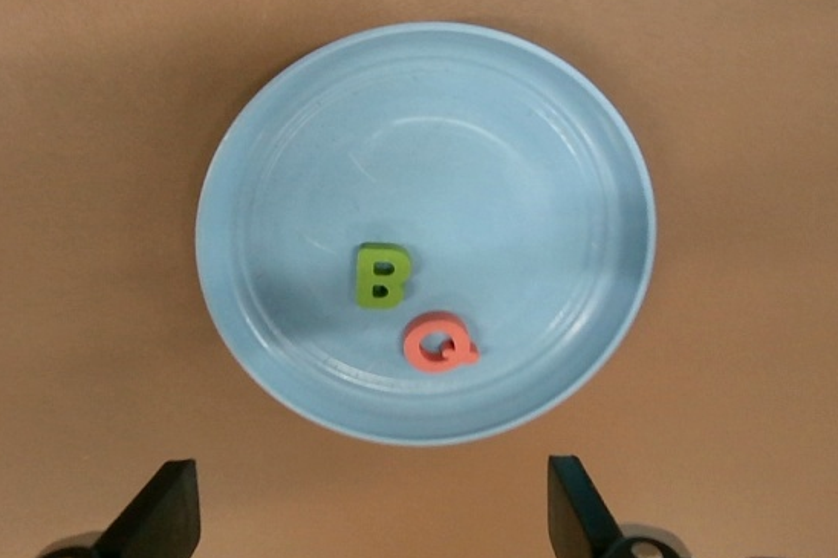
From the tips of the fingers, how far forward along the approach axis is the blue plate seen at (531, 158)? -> 4.2 inches.
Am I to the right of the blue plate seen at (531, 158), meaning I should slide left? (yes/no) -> No.
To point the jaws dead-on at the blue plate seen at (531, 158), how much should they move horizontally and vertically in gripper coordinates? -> Right by 2.5 inches / up by 3.5 inches.
